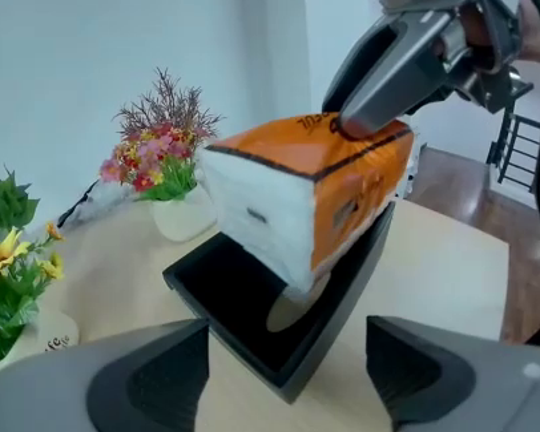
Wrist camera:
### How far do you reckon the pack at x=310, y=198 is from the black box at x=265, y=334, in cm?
16.3 centimeters.

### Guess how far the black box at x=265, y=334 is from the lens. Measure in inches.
7.5 inches.

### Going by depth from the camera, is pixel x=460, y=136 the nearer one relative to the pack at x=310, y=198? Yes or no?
No.

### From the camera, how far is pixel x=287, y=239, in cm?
11.6 centimeters.

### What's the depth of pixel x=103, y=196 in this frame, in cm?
52.3 centimeters.

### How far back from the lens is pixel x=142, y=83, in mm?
643 millimeters.

